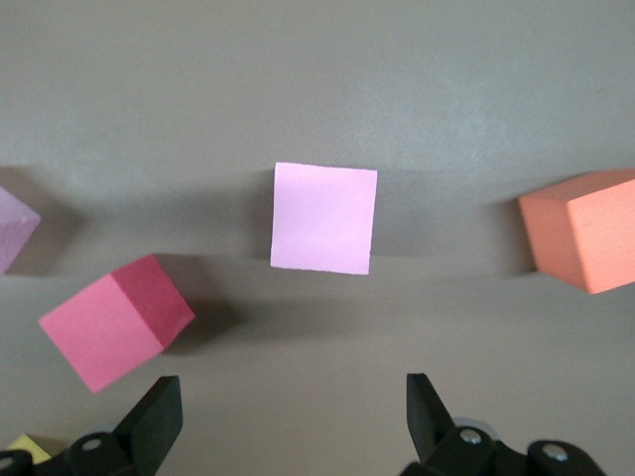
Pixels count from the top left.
depth reading for the orange block @ [580, 229]: 0.221 meters
the red block @ [114, 320] distance to camera: 0.240 meters
the point at [148, 423] distance to camera: 0.119 meters
estimated 3D distance, the point at [415, 356] to the orange block @ [580, 229]: 0.147 meters
the point at [373, 67] z-depth: 0.267 meters
range to the point at [73, 26]: 0.268 meters
lens-to-point at [241, 96] distance: 0.273 meters
dist the red block @ [114, 320] to the point at [215, 261]: 0.081 meters
